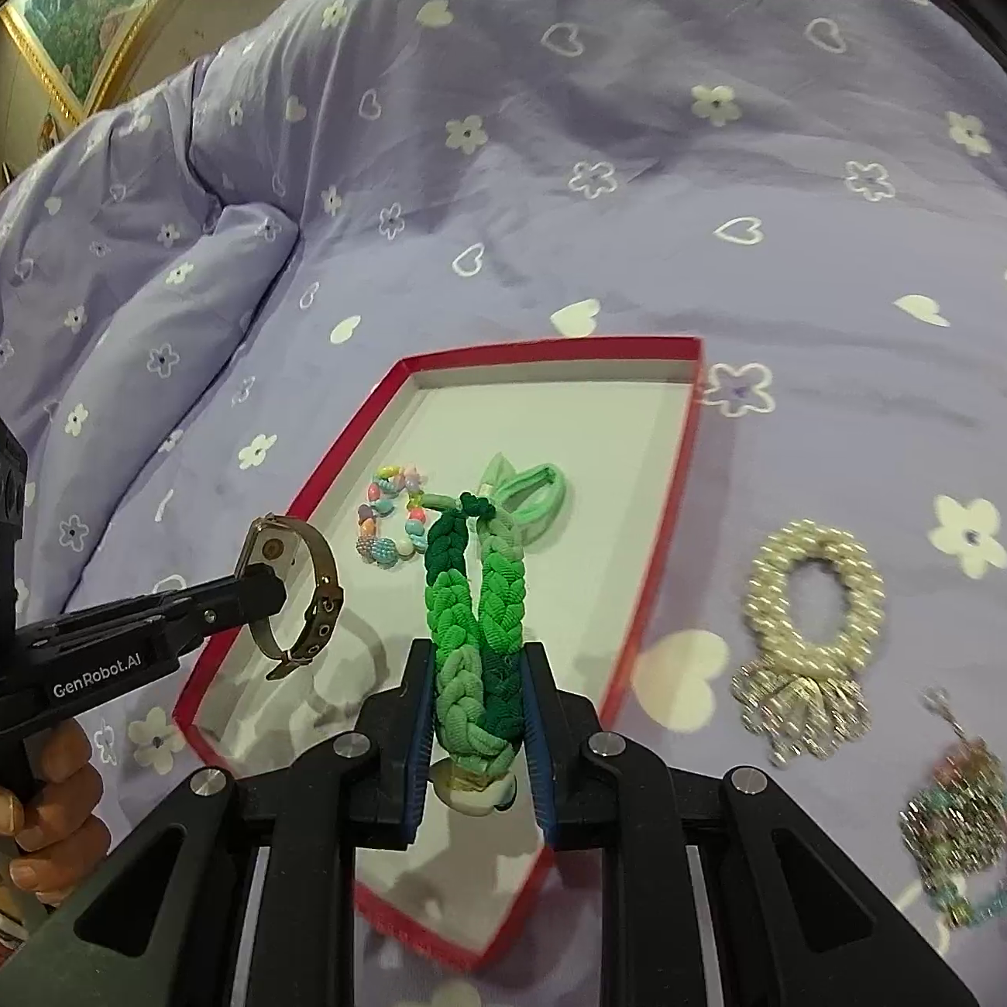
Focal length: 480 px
| sensor-to-lilac bedspread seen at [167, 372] distance | 49.5 cm |
| the green braid camera depth | 11.9 cm |
| the green braid aperture needed | 2.4 cm |
